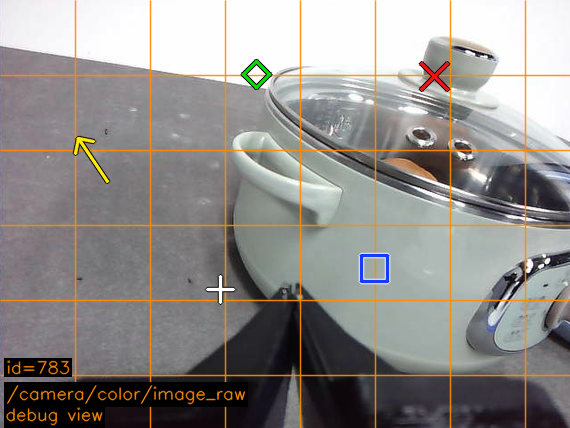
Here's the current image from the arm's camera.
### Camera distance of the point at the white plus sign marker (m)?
~0.306 meters.

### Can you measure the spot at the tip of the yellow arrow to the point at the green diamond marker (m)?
~0.416 meters.

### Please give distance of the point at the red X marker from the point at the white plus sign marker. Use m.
~0.210 meters.

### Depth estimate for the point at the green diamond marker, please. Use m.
~0.776 meters.

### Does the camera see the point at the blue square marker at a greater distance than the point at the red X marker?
No.

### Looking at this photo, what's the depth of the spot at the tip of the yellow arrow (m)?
~0.443 meters.

